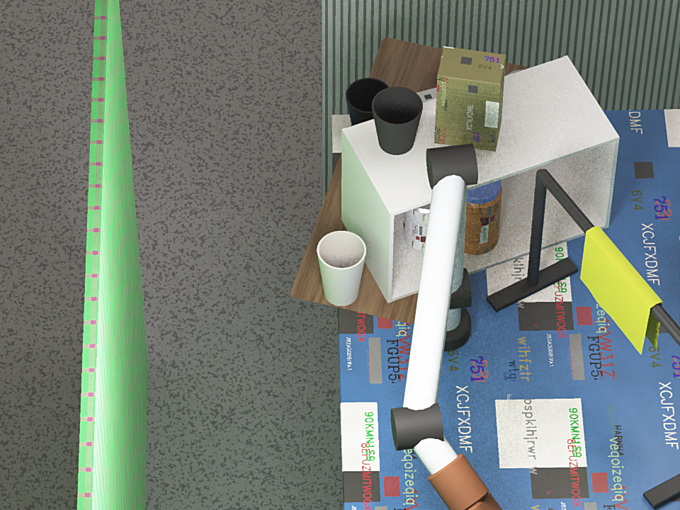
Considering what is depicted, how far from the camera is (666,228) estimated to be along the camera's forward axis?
4.955 meters

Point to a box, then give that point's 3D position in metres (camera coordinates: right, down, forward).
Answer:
(469, 98), at (0.204, -0.246, 4.662)

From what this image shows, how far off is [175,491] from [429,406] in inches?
48.04

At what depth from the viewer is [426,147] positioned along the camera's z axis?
4758 millimetres

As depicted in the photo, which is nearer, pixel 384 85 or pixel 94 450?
pixel 94 450

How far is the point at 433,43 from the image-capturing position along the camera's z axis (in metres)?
5.431

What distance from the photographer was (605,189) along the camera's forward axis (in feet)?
16.052

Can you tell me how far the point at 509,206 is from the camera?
195.81 inches

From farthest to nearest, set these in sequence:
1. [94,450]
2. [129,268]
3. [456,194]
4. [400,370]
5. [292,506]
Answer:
1. [292,506]
2. [129,268]
3. [400,370]
4. [456,194]
5. [94,450]

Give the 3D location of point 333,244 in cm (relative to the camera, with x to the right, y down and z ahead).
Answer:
(-1.1, -1.8, 481.8)

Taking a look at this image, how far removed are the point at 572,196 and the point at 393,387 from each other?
0.492 metres

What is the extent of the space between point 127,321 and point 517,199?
0.684 meters

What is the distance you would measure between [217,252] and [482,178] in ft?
4.023

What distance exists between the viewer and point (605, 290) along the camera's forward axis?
4.589 meters

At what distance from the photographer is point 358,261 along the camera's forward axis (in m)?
4.827

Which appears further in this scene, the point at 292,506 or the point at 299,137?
the point at 299,137

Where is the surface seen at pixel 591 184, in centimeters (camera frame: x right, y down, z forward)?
(41.8, -11.7, 494.6)

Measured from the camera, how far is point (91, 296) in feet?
13.880
